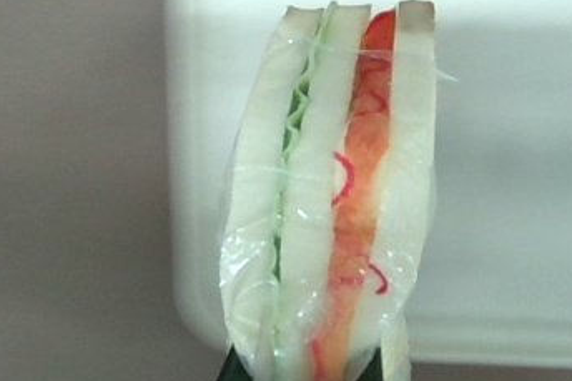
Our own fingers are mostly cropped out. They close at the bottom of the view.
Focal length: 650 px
[request] Fingers closer to the tray located at (571, 0) or the sandwich located at (340, 183)?
[reply] sandwich
